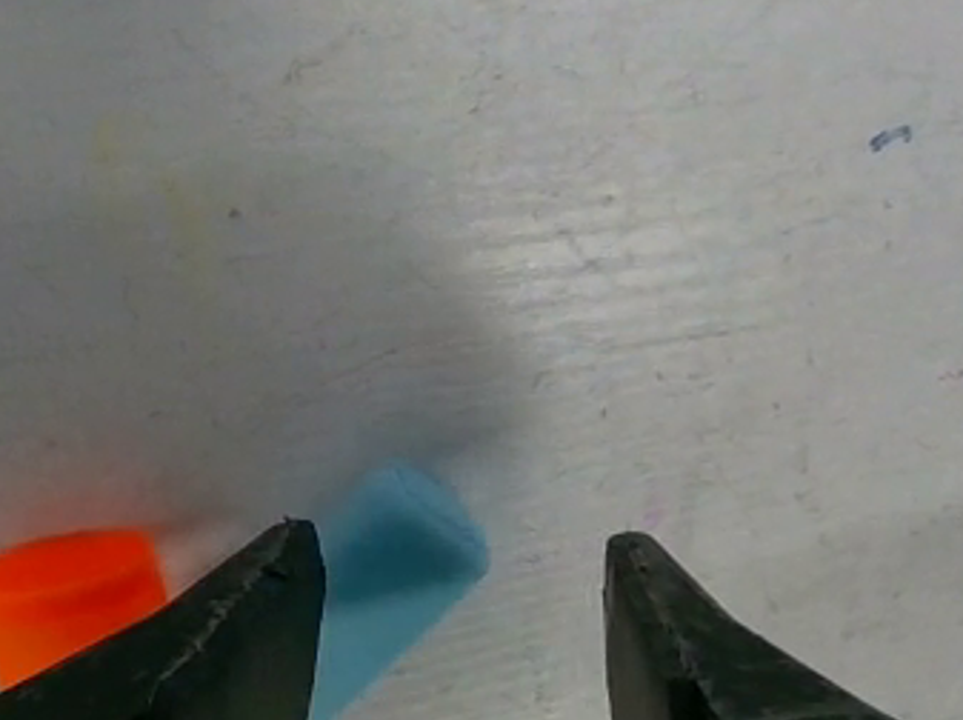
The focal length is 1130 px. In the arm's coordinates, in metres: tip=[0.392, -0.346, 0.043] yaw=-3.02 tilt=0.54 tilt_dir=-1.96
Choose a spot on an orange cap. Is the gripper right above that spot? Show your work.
Orange cap: pixel (52, 595)
Where the gripper would land: (418, 472)
Offset right in the image ≈ -0.053 m
Offset up in the image ≈ -0.007 m
Image right, in the arm's axes = (cos(yaw), sin(yaw)) = (cos(-3.02), sin(-3.02)) = (-0.993, -0.121)
Image up, in the arm's axes = (-sin(yaw), cos(yaw)) = (0.121, -0.993)
Move = offset right · image right + offset up · image up = -0.053 · (-0.993, -0.121) + (-0.007) · (0.121, -0.993) = (0.052, 0.013) m
Goal = tip + move = (0.392, -0.346) + (0.052, 0.013) = (0.444, -0.333) m
Length of the move = √(0.052² + 0.013²) = 0.054 m
Lined up (within 0.02 m)? 0.054 ≥ 0.02, so no
